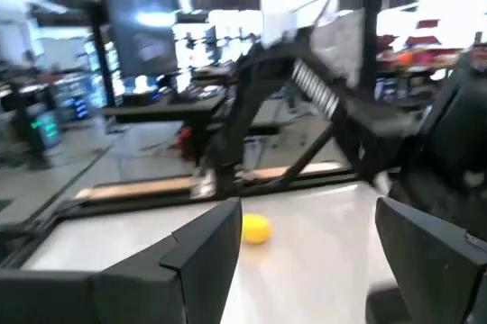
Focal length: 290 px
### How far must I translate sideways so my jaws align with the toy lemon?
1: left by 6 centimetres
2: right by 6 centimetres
1

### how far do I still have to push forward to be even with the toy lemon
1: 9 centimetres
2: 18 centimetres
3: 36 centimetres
3

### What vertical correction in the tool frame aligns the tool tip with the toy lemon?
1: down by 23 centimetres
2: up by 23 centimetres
1

